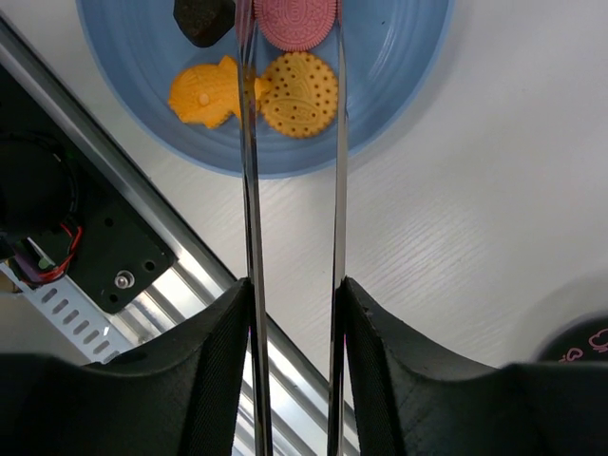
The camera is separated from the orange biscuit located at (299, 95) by 21cm.
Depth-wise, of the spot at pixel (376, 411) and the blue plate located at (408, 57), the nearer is the spot at pixel (376, 411).
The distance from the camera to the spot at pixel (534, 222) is 23cm.
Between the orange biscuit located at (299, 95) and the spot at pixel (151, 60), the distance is 9cm.
